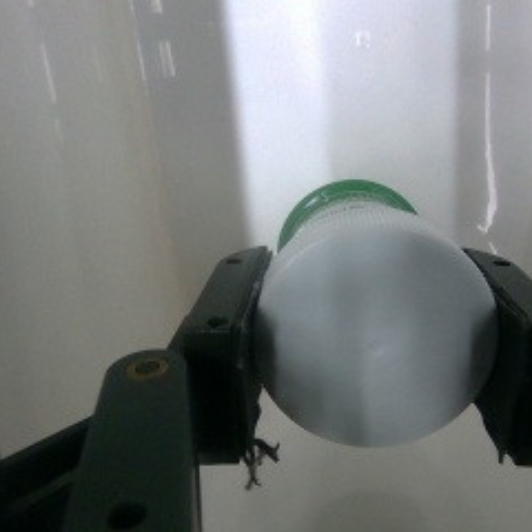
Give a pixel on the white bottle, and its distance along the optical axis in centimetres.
(366,366), 8.2 cm

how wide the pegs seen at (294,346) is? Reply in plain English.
I don't see the pegs anywhere in the frame.

